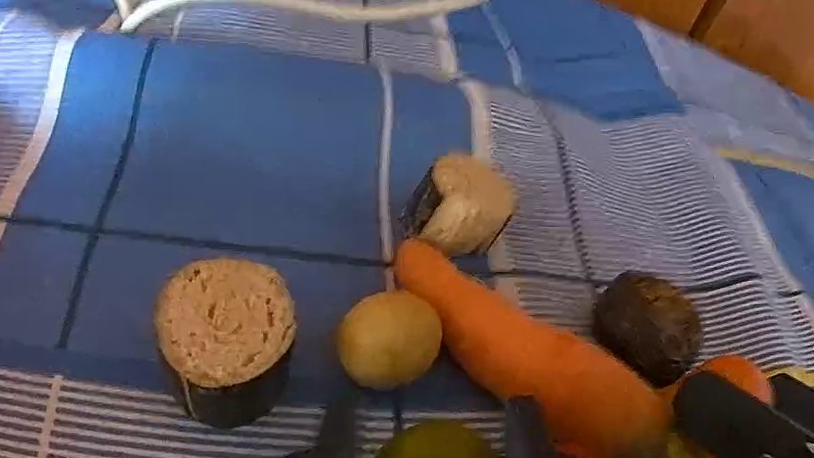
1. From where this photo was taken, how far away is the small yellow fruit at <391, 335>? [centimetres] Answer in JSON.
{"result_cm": 14}
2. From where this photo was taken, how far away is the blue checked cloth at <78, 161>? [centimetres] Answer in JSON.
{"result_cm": 16}
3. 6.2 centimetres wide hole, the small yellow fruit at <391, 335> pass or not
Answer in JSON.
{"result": true}
